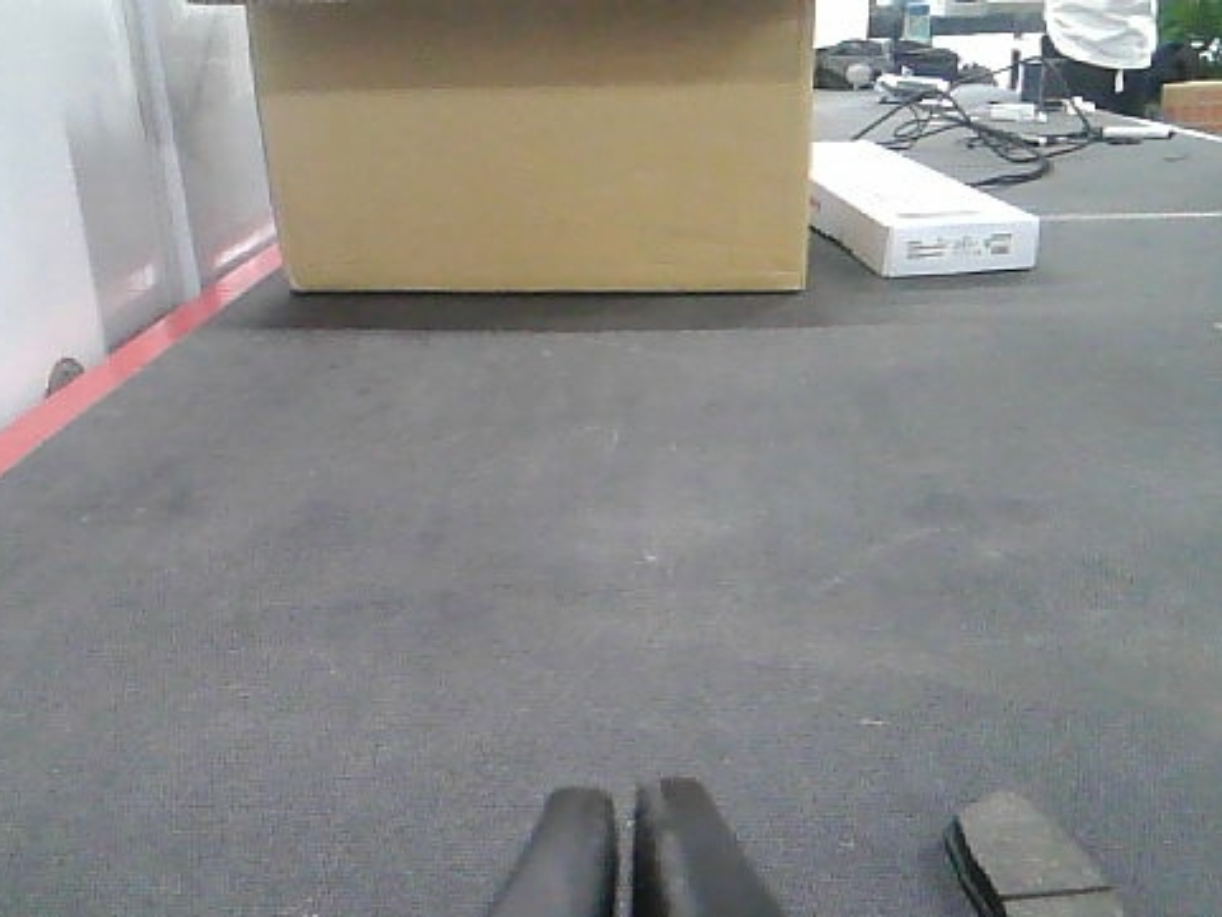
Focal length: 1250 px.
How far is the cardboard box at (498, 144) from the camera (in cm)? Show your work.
Physical size ≈ 44.6 cm
Opposite edges: (265, 144), (806, 144)
Size in the image = 806 - 265 = 541 px
Distance from the camera = focal length · physical size / size in the image = 1250 · 44.6 / 541 = 103.0 cm
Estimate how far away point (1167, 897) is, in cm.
36.7
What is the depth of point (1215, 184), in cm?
153.9
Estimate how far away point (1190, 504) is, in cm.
63.0
